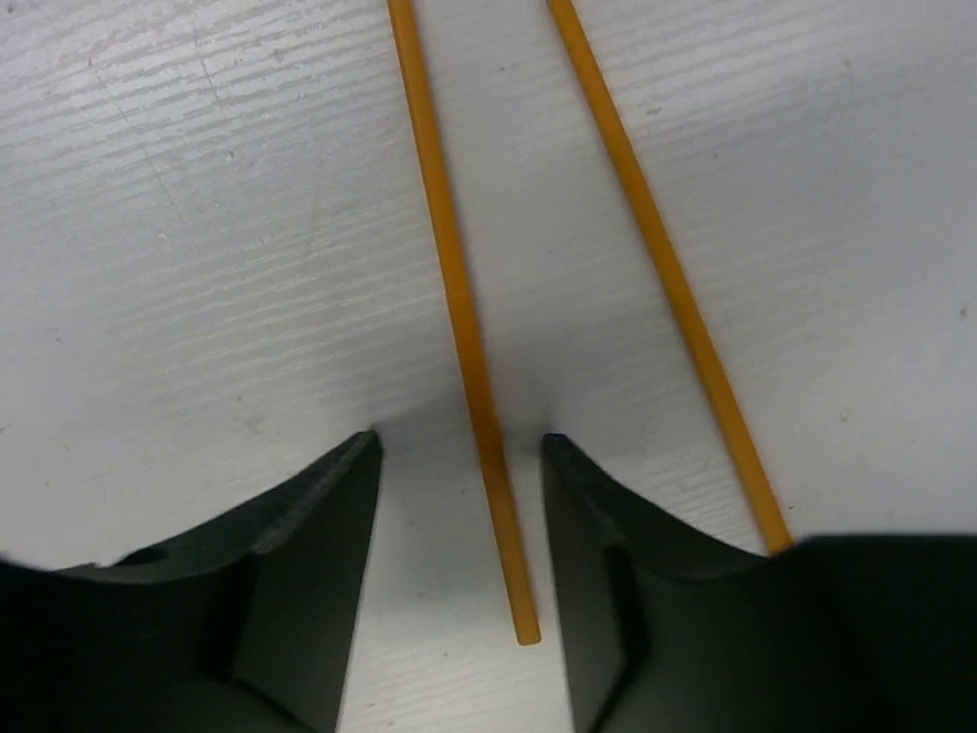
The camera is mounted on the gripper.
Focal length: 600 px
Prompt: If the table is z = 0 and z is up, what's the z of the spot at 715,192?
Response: 0.000 meters.

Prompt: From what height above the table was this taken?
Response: 0.133 meters.

